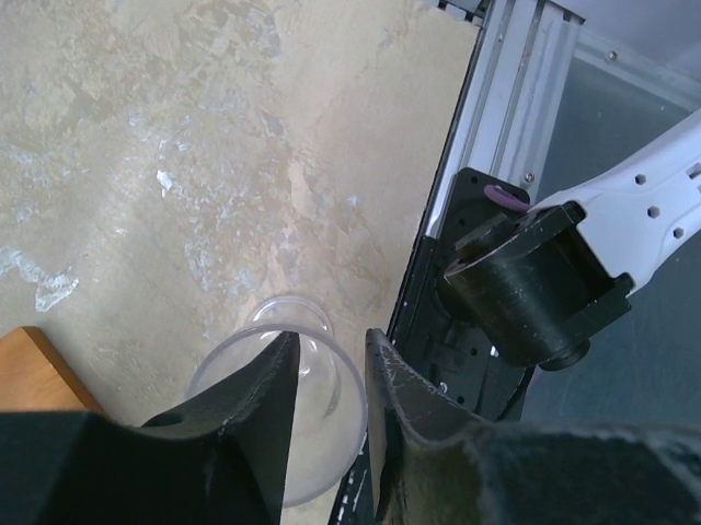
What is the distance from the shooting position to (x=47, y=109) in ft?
1.044

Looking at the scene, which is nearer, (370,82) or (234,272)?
(234,272)

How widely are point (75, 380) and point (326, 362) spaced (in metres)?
0.177

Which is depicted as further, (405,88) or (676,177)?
(405,88)

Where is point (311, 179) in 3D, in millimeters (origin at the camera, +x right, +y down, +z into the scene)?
(-37, -71, 352)

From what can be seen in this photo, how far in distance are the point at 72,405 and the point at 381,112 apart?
324 millimetres

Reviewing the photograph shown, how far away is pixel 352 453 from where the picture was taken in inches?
12.96

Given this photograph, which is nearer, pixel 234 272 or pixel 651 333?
pixel 234 272

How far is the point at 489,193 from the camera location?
1.213ft

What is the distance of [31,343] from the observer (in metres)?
0.278

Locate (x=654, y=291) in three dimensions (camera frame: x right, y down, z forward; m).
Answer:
(0.283, 0.024, 0.400)

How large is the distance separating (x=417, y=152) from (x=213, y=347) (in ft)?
0.771

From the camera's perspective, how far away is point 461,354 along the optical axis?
34.8 cm

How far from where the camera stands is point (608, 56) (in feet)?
1.391

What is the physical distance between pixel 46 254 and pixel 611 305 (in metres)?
0.368

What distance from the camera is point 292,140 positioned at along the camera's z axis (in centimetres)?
35.3

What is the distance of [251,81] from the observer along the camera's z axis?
1.157 ft
